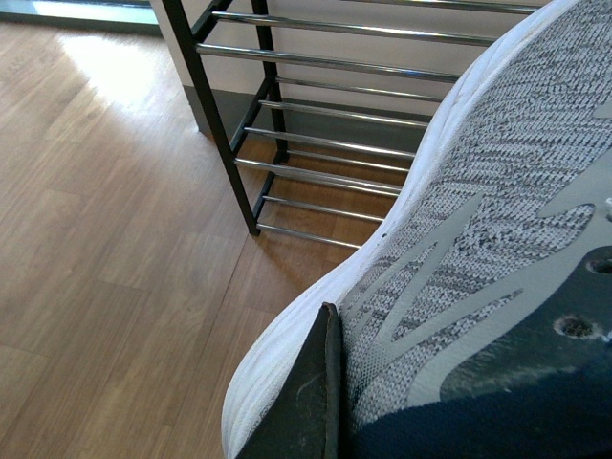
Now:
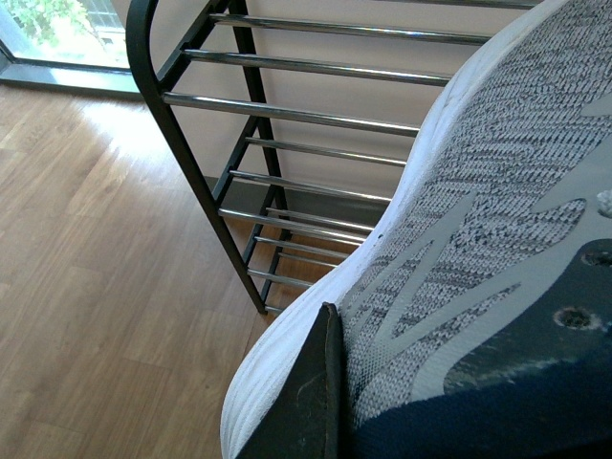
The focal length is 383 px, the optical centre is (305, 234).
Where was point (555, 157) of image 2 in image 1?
moved
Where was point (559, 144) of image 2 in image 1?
moved
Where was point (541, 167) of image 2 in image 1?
moved
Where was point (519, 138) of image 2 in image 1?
moved
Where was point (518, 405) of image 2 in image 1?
on the gripper
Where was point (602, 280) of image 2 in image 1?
on the gripper
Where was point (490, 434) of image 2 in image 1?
on the gripper
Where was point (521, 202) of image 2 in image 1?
moved
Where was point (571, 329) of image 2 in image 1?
on the gripper
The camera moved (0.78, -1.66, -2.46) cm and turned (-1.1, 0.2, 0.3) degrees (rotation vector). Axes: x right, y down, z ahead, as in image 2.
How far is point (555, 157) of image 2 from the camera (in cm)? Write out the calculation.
Same point in image 1: it moved, so can't triangulate
Depth by eye ≈ 8.5 cm
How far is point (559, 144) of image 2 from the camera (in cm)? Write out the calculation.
Same point in image 1: it moved, so can't triangulate
Depth by eye ≈ 8.8 cm
